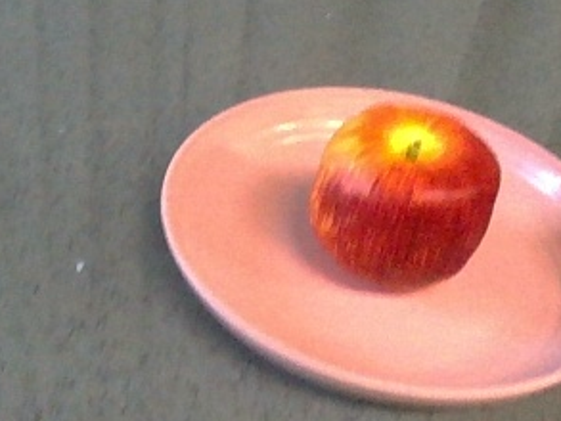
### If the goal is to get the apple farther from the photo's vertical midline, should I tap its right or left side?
left

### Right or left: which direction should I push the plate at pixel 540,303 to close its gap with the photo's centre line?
left

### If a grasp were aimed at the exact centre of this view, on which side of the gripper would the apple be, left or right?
right

